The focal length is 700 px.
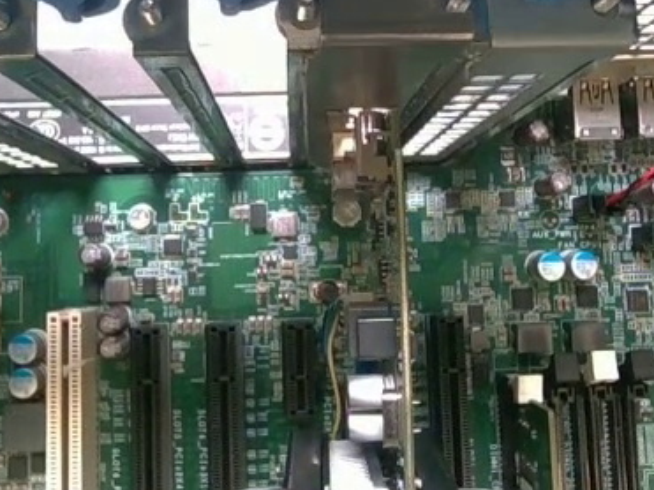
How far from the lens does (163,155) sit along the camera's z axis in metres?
0.179

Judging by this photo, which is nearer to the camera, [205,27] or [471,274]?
[205,27]

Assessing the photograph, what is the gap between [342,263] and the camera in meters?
0.198

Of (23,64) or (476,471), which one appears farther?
(476,471)

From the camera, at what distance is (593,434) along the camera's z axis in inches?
7.73

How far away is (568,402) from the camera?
195mm

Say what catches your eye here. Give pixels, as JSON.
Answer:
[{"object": "gpu", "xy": [388, 341]}]

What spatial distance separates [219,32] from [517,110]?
6.6 centimetres

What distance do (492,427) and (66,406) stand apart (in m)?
0.115

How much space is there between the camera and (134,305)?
0.195 metres

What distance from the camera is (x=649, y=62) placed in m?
0.174

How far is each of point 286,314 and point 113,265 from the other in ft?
0.166

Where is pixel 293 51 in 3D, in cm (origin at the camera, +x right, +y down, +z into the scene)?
(-0.5, -2.6, 9.3)

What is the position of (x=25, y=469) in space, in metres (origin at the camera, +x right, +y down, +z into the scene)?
(-0.082, 0.061, 0.191)

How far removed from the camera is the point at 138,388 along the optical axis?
0.193 m

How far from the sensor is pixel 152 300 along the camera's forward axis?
0.195m

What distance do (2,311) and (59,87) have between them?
109 mm

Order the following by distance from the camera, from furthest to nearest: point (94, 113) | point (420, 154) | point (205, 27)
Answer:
point (420, 154), point (94, 113), point (205, 27)
